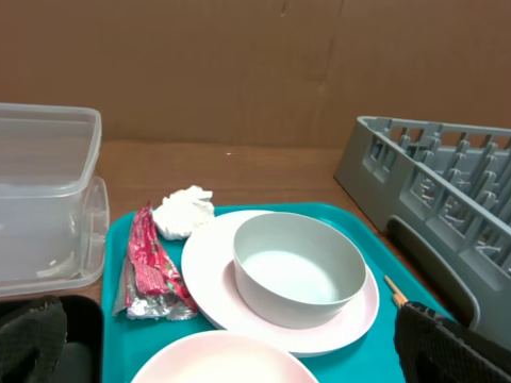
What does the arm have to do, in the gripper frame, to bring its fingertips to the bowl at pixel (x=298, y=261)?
right 7.0 centimeters; down 15.2 centimeters; forward 22.4 centimeters
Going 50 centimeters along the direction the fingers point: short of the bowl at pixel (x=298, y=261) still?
nope
